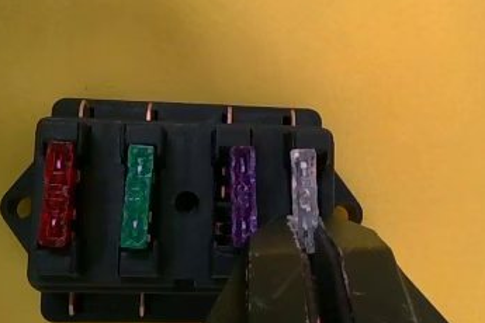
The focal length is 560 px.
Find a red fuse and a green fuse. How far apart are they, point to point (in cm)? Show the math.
Red fuse: at (59, 197), depth ≈ 11.6 cm
Green fuse: at (137, 197), depth ≈ 11.8 cm
Difference in the image plane ≈ 1.6 cm
Depth difference = 11.8 − 11.6 = 0.2 cm
Distance = √(difference in the image plane² + depth difference²) = √(1.6² + 0.2²) = 1.6 cm
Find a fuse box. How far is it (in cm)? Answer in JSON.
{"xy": [184, 214], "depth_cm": 12.4}
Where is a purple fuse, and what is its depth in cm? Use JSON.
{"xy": [243, 197], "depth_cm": 12.0}
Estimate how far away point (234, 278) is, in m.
0.080
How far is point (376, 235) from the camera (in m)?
0.087
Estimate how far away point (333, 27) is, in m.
0.149
